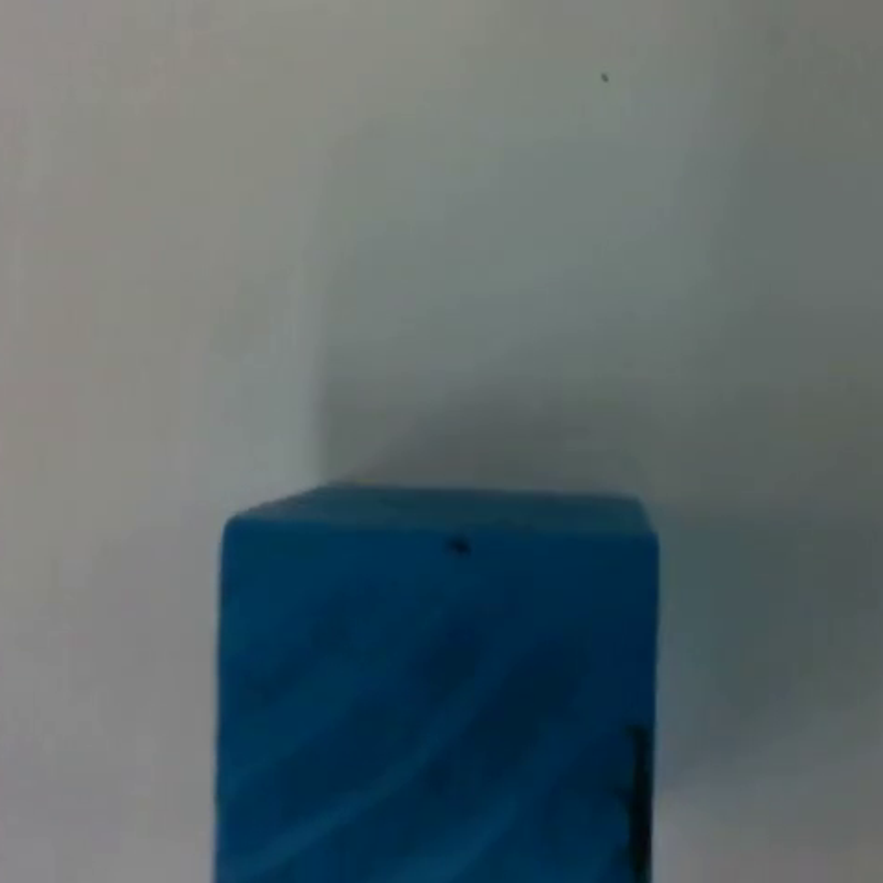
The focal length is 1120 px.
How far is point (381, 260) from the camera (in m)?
0.179
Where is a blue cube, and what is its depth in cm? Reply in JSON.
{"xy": [438, 681], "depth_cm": 12.8}
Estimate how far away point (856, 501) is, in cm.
17.7
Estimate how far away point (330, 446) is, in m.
0.180
